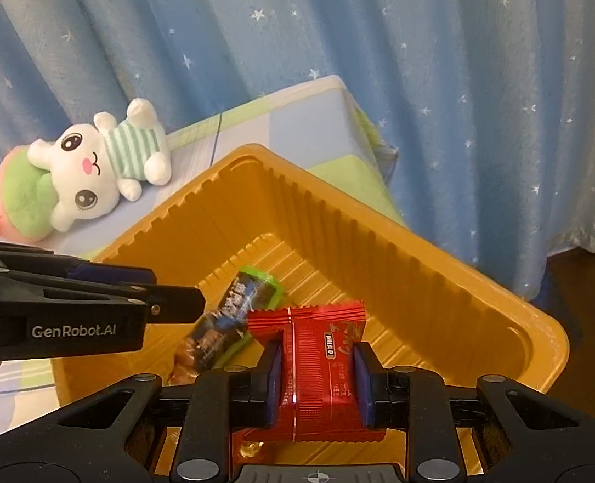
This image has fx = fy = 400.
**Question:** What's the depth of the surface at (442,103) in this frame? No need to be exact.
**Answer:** Roughly 70 centimeters from the viewpoint.

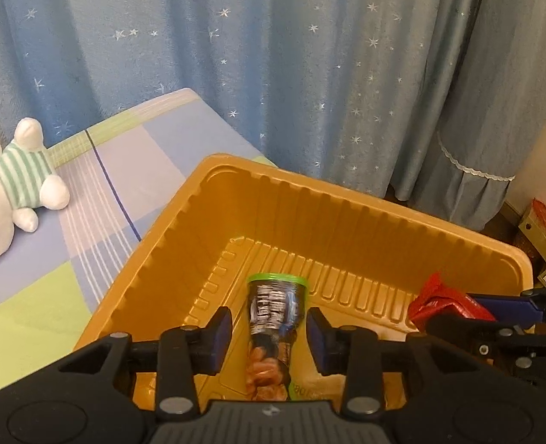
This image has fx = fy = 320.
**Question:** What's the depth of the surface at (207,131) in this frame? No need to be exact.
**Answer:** Roughly 39 centimeters from the viewpoint.

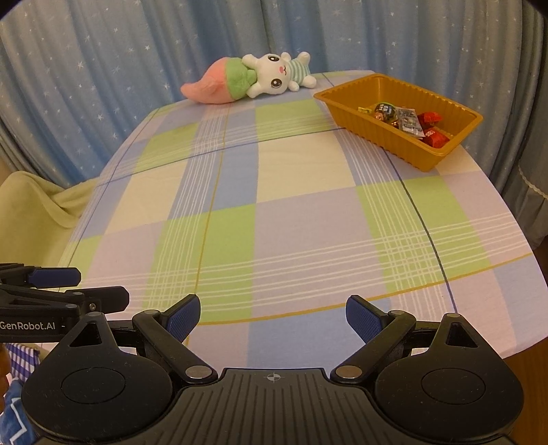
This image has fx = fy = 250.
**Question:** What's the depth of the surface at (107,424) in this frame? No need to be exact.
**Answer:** Roughly 3 centimeters from the viewpoint.

